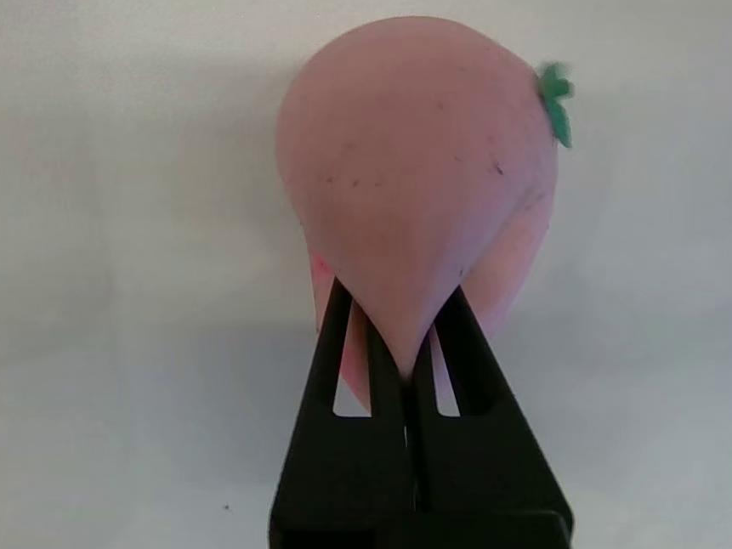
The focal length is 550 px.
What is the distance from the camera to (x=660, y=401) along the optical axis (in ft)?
0.670

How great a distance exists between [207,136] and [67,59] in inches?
1.57

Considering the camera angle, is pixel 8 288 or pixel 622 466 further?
pixel 622 466

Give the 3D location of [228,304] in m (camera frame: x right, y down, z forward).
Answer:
(-0.042, 0.009, 0.164)

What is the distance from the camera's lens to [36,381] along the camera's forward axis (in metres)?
0.160

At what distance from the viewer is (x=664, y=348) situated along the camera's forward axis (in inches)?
7.77

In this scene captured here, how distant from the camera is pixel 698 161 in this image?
0.586ft

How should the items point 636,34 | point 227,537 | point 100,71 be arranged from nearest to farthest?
point 100,71 < point 636,34 < point 227,537

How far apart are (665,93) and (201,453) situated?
0.184 meters

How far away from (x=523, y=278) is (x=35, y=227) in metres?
0.146

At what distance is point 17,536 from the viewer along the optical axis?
0.572 feet

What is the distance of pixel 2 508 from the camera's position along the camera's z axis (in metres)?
0.171

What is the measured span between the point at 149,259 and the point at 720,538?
245 millimetres

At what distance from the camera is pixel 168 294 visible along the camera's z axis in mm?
160

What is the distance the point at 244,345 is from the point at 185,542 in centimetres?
7.7

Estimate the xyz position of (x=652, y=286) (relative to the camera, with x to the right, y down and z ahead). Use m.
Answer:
(0.096, 0.004, 0.189)

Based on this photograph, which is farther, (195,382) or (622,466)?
(622,466)

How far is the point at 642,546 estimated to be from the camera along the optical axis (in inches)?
8.81

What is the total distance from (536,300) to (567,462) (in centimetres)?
6.6

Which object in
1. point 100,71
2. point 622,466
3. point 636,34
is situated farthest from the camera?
point 622,466

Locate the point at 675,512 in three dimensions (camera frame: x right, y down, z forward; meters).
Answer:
(0.120, 0.093, 0.221)

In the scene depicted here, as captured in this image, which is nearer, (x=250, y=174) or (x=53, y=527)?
(x=250, y=174)

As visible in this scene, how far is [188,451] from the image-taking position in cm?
17.6
